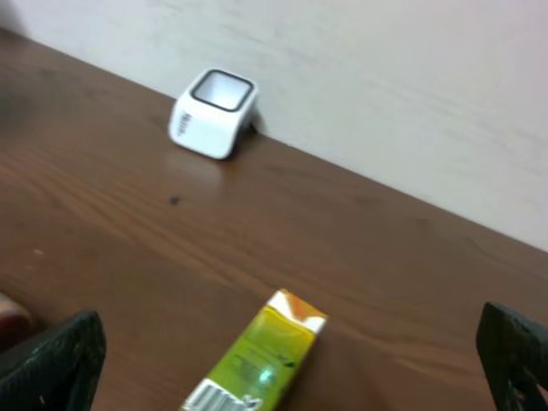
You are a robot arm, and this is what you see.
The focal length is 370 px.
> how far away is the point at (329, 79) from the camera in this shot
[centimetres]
54.9 centimetres
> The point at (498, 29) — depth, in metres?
0.457 metres
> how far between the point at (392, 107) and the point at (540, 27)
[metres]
0.198 metres
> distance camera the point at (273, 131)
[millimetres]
618 millimetres
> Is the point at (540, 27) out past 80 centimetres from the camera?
No
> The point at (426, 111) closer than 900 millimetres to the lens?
Yes
